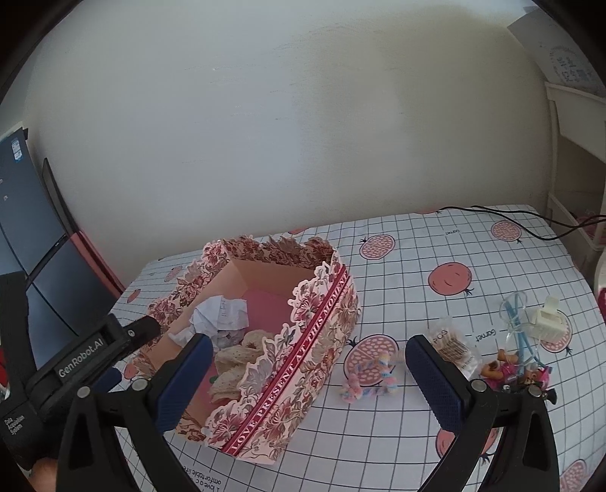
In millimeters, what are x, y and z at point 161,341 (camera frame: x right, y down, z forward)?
(-223, 114, 293)

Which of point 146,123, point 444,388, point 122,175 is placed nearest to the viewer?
point 444,388

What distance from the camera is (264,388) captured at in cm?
16.9

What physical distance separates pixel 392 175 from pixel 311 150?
0.18 m

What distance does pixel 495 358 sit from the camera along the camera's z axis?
0.605 ft

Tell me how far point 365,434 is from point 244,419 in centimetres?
12.5

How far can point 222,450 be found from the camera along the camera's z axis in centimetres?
13.5

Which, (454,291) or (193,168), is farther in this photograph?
(193,168)

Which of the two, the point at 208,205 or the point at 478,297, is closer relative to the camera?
the point at 478,297

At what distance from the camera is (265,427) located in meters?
0.17

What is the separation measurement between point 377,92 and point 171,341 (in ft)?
1.87

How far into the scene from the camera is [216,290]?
1.234 ft

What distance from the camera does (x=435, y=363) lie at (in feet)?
0.26

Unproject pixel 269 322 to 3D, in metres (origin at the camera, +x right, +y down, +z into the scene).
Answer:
(-0.057, 0.085, 0.349)

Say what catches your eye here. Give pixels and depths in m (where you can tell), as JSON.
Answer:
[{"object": "blue cord", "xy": [515, 319]}, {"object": "floral pink box", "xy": [333, 314], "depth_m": 0.240}, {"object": "crumpled paper", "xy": [219, 314], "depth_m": 0.301}, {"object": "pastel hair tie", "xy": [371, 382]}, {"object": "black cable", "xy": [511, 219]}, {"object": "cream lace scrunchie", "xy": [235, 363]}]

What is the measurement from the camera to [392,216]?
0.45 metres

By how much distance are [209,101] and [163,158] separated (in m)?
0.25

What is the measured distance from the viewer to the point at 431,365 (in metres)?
0.08
